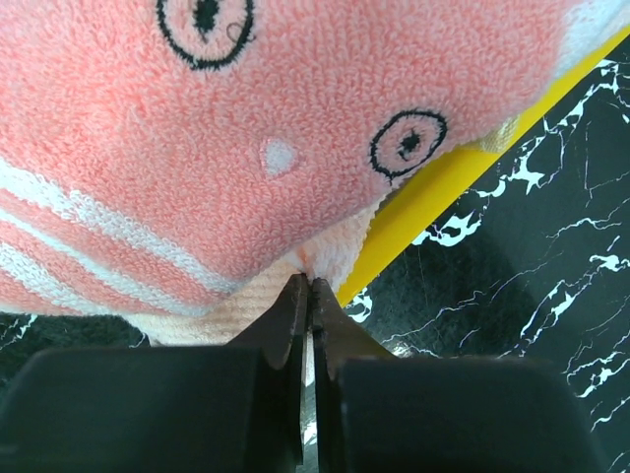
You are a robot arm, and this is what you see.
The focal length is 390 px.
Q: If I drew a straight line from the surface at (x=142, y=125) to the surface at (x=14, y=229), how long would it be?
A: 5.4 cm
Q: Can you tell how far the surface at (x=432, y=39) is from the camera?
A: 7.8 cm
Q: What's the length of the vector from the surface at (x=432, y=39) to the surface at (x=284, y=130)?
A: 3.6 cm
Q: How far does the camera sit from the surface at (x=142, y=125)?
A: 8.6 cm
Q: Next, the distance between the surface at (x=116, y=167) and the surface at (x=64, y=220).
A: 2.3 cm
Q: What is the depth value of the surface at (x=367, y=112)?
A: 8.4 cm
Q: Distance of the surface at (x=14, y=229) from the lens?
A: 10.6 cm
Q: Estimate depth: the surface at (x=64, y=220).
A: 10.0 cm
